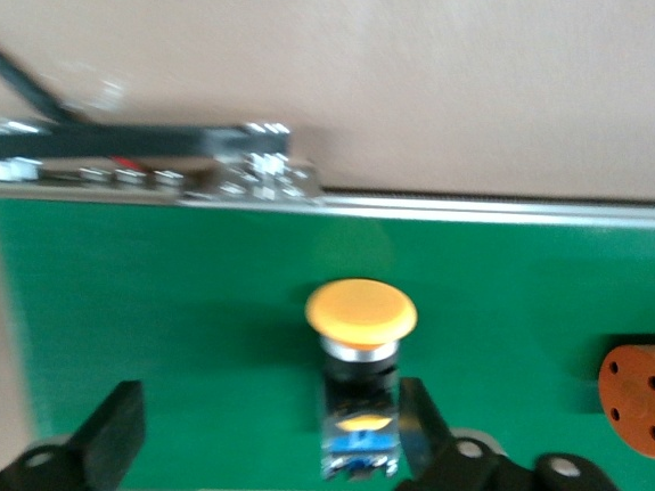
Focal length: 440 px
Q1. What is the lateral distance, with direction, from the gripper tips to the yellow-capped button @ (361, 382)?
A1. right: 3.5 centimetres

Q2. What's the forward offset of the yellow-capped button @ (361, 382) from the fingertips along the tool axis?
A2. around 1.4 centimetres

